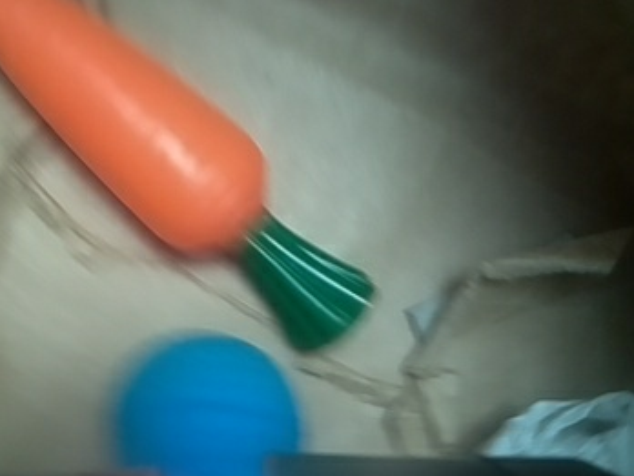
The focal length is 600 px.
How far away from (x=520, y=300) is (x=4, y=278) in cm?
12.6

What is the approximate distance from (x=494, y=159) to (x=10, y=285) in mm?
124

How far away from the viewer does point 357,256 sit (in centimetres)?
15.3

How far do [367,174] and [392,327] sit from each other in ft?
0.126

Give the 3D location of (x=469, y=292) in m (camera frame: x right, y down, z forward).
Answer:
(0.036, 0.013, 0.150)

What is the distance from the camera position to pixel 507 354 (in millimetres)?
157

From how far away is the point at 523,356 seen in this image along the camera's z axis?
157 millimetres

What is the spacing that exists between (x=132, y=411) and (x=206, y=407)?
1.5cm

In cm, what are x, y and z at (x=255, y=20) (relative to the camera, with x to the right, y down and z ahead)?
(-1.5, -5.4, 15.4)

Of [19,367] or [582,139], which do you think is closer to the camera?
[19,367]

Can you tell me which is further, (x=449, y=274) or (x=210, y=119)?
(x=449, y=274)

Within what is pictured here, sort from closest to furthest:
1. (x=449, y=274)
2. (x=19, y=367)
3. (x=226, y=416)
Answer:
(x=226, y=416), (x=19, y=367), (x=449, y=274)

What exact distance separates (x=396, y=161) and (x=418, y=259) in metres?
0.025

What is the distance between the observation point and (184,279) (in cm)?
14.3

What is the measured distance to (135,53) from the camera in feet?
0.417

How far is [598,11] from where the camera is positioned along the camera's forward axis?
145 mm

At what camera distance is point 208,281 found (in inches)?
5.66

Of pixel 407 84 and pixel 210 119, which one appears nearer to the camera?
pixel 210 119

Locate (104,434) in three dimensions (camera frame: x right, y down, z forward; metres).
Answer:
(-0.049, 0.046, 0.133)

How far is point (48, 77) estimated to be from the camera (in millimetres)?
123

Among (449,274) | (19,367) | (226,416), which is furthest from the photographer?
(449,274)

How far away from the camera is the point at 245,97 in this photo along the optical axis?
151 millimetres
